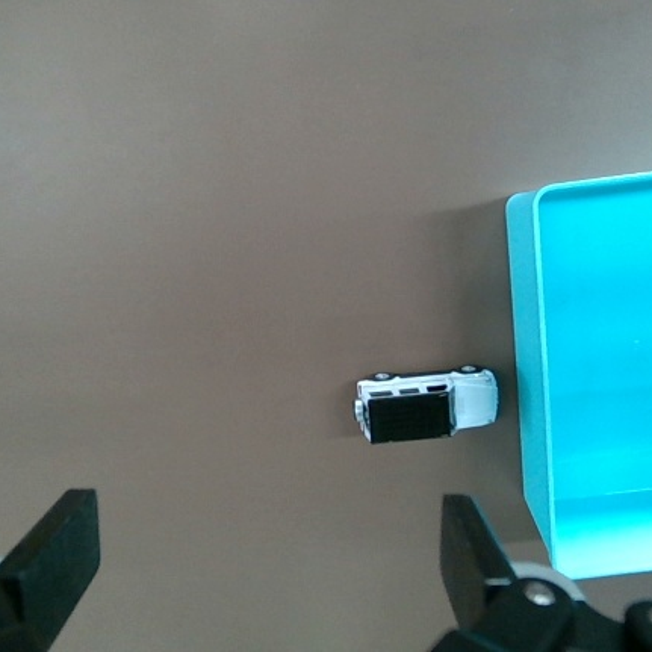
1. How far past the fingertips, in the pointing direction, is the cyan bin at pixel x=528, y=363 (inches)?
13
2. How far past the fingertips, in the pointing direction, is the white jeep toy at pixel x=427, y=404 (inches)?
13
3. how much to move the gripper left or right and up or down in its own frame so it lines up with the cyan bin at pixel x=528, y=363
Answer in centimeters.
right 20 and down 4
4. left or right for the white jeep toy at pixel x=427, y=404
right
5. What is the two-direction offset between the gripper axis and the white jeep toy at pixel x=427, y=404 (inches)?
right 4 and down 3
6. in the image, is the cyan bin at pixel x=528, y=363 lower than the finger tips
no
